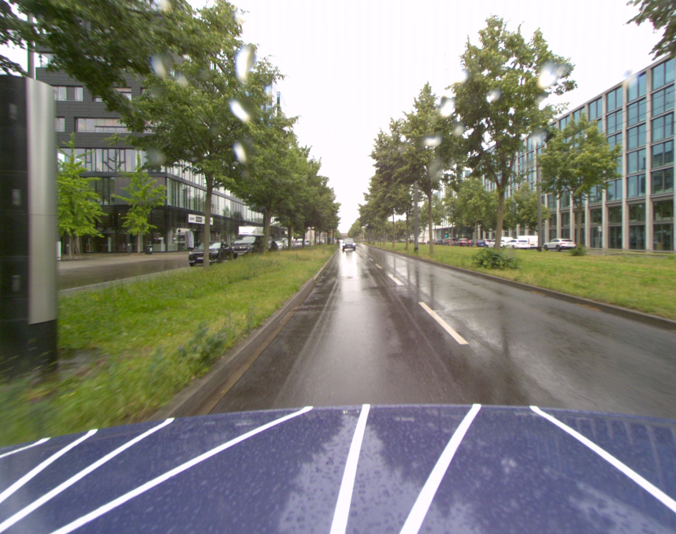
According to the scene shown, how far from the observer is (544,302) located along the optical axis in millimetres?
7881

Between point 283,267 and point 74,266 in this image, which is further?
point 74,266

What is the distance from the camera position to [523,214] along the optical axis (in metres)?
49.5

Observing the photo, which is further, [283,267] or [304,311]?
[283,267]

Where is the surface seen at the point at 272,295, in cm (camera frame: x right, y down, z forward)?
(-167, 73, 892)

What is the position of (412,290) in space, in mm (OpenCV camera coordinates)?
(2611, 803, 11271)

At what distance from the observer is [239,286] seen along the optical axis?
35.0 feet

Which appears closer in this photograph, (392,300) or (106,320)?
(106,320)

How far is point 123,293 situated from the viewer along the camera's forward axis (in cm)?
891

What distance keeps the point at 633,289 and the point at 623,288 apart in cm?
53

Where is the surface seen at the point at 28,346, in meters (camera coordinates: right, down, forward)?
(-3.05, 0.77, 3.63)

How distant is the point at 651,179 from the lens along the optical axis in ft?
129

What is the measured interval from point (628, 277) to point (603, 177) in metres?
11.4

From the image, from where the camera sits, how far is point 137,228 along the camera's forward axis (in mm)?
32558

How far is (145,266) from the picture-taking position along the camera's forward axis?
21998 mm

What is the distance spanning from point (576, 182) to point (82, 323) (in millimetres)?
30494

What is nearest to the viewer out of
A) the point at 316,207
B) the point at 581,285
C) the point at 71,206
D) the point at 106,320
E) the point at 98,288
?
the point at 106,320

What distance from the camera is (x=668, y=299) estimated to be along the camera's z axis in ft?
26.6

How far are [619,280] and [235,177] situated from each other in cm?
1537

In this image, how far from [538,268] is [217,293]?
16315 mm

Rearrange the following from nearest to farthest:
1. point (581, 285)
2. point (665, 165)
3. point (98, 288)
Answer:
1. point (98, 288)
2. point (581, 285)
3. point (665, 165)

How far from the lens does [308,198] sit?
29058mm

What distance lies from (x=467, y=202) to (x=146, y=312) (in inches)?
1706
